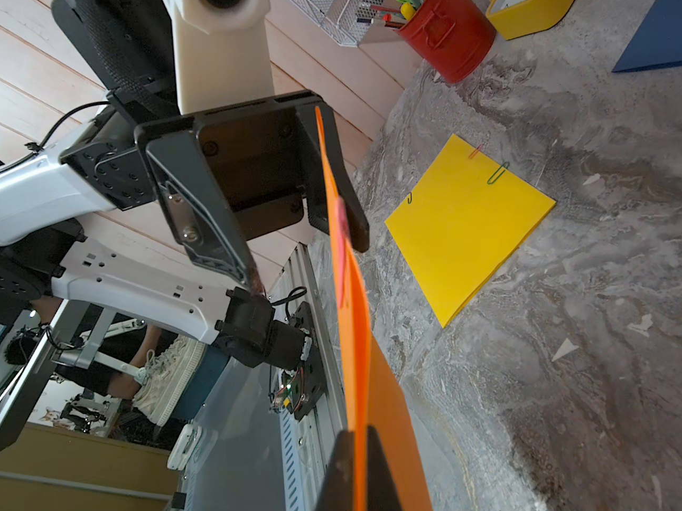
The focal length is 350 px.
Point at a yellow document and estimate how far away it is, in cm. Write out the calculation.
Location: (469, 213)
Opposite edges: (413, 274), (504, 169)
Size in the image = sqrt((504 - 413)^2 + (274 - 169)^2) = 139 px
Actual size: about 15.0 cm
Depth = focal length * actual size / size in the image = 350 * 15.0 / 139 = 37.8 cm
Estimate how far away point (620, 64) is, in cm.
30.8
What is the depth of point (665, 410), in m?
0.196
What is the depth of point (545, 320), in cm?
27.4
